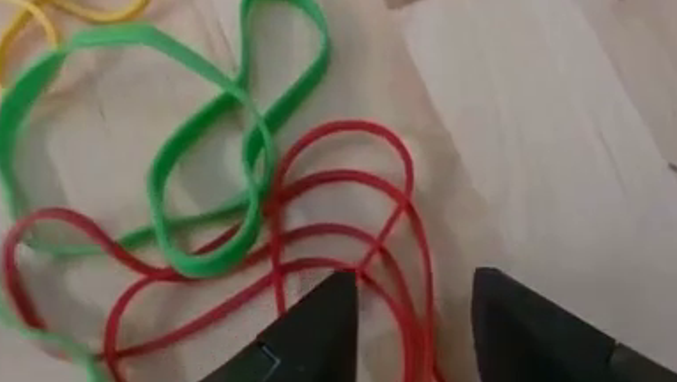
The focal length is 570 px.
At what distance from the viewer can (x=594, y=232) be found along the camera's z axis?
0.126 meters

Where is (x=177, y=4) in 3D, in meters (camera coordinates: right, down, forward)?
(-0.040, -0.046, 0.146)

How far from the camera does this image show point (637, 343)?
12.0 cm

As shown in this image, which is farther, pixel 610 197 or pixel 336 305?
pixel 610 197

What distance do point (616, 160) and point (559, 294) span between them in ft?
0.115

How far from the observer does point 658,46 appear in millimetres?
137

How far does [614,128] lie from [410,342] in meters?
0.070

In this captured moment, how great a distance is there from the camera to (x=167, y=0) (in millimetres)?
146

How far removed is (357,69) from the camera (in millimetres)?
139

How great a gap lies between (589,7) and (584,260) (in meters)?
0.064

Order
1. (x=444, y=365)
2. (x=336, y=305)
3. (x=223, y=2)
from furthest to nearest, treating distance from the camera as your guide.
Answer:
(x=223, y=2), (x=444, y=365), (x=336, y=305)

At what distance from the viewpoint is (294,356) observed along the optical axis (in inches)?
2.77

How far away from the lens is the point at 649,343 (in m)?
0.120

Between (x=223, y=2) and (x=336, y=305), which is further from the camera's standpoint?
(x=223, y=2)

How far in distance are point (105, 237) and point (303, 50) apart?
0.063m

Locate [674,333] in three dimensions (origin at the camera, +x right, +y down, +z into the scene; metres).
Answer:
(0.074, 0.031, 0.120)

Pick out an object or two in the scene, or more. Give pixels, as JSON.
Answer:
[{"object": "red band", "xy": [333, 259]}]

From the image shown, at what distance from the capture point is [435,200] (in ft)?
0.426
